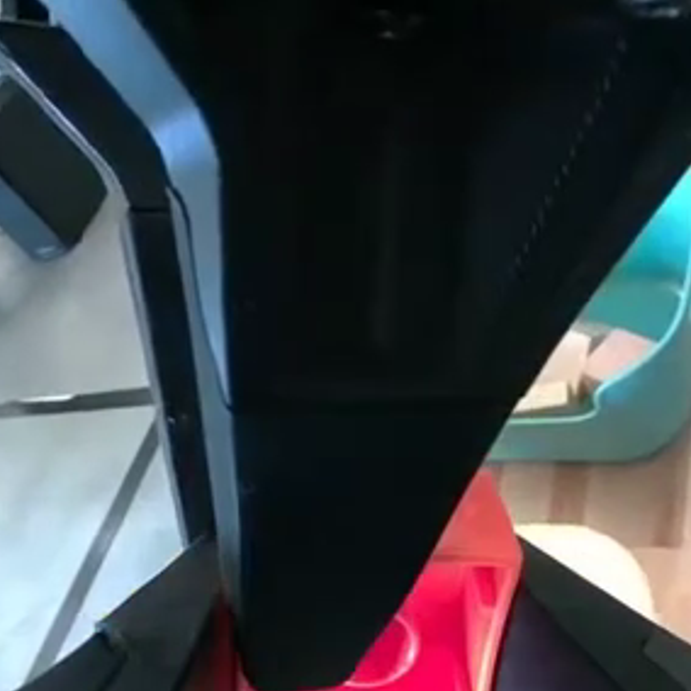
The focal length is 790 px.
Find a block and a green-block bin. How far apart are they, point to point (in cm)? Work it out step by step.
Block: pixel (614, 346), depth ≈ 40.0 cm
Green-block bin: pixel (648, 302), depth ≈ 42.8 cm
Offset across the image ≈ 4.1 cm
Depth offset = 42.8 - 40.0 = 2.8 cm
Total distance = sqrt(offset across the image^2 + depth offset^2) = sqrt(4.1^2 + 2.8^2) = 5.0 cm
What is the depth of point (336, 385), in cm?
6.4
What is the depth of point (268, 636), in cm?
8.7
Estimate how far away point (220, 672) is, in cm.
8.4
